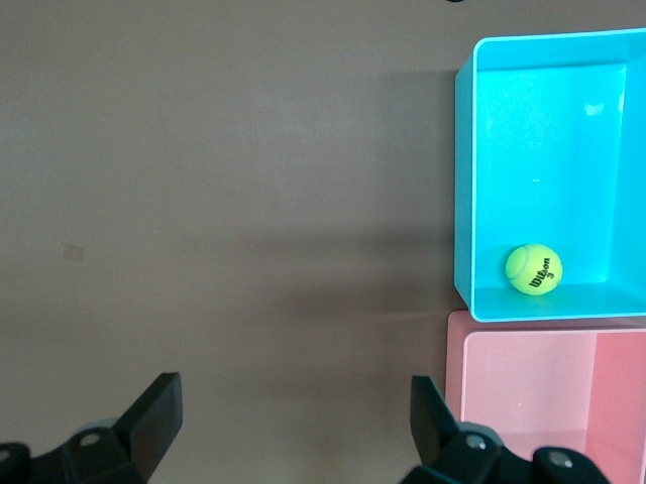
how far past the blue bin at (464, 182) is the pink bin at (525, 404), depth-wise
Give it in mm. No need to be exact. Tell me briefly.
The gap is 113 millimeters.
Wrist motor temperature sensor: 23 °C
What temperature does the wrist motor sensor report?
23 °C
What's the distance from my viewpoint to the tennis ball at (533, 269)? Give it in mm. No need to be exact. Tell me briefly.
Approximately 498 millimeters.
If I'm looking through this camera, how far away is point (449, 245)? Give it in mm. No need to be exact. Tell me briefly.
Looks like 553 millimeters.
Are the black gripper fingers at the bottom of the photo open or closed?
Open
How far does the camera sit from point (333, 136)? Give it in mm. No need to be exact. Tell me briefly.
Maybe 532 millimeters.
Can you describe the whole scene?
A blue bin and a pink bin sit next to each other on the right side of a plain greyish surface, with a tennis ball inside the blue one. Two black gripper fingers reach in from the bottom edge, and the left side of the surface is mostly bare.
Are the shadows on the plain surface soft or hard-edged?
Mostly soft and diffuse
